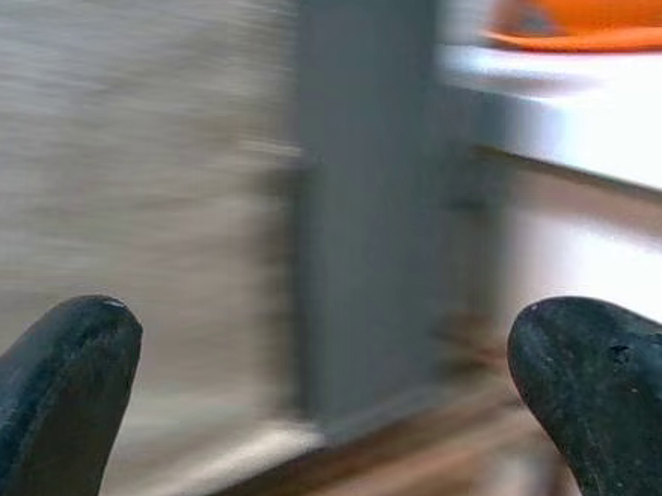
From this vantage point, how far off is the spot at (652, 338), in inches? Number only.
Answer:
3.1
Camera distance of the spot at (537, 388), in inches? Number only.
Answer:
3.8
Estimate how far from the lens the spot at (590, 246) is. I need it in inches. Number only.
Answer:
15.7
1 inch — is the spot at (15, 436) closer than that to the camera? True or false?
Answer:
False
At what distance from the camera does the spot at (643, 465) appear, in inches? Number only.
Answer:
2.9
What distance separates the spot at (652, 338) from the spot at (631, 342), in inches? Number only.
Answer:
0.1
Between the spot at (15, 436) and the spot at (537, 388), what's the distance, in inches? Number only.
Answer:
2.9
